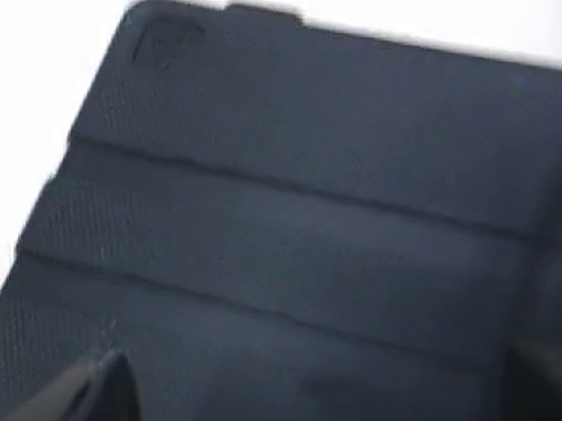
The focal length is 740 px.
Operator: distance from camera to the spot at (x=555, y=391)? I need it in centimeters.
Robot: Approximately 9.4 centimeters.
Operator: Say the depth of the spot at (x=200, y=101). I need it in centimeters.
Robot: The spot at (x=200, y=101) sits about 22.7 centimeters away.
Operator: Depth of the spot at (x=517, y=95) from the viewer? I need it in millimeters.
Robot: Somewhere near 213 millimeters.
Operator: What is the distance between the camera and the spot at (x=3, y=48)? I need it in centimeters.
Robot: Depth: 32.7 centimeters.
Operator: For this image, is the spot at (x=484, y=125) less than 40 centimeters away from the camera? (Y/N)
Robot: Y
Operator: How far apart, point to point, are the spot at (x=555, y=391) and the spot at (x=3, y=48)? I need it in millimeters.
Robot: The distance is about 294 millimeters.
